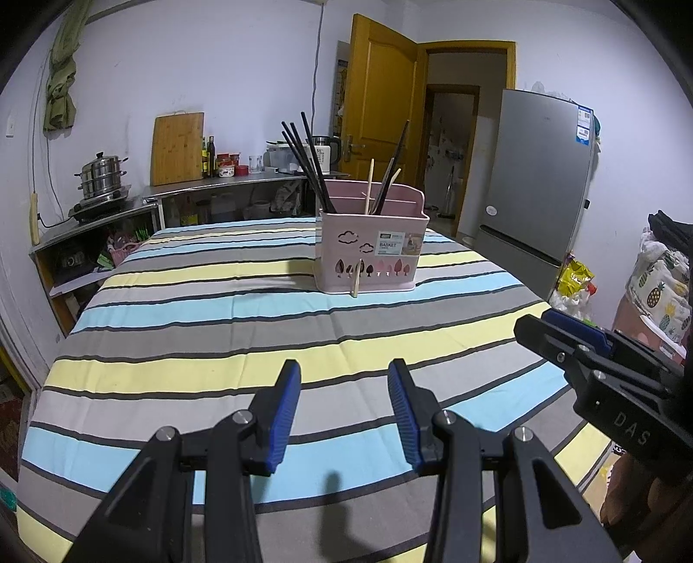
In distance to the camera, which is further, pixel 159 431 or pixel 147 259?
pixel 147 259

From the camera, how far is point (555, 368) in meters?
0.249

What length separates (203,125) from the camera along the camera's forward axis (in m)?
1.178

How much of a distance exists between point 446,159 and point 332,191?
4181 mm

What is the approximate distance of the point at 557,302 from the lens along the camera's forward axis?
1.068 meters

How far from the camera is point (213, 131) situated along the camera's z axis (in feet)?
4.178

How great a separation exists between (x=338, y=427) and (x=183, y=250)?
42.2 centimetres

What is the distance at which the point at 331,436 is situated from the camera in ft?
0.606

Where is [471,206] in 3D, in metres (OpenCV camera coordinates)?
(1.559, -1.110, 2.839)

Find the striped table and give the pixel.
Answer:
(173,312)

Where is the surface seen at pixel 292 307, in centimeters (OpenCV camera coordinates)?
(-6.2, 1.2, 32.1)

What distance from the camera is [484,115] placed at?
221.2 centimetres

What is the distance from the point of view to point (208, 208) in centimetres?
141.0

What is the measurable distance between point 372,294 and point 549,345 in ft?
0.879

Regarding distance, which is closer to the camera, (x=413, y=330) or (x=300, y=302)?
(x=413, y=330)

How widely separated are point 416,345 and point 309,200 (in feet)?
5.773

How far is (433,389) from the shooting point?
230mm

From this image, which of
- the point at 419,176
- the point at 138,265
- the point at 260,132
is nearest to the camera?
the point at 138,265
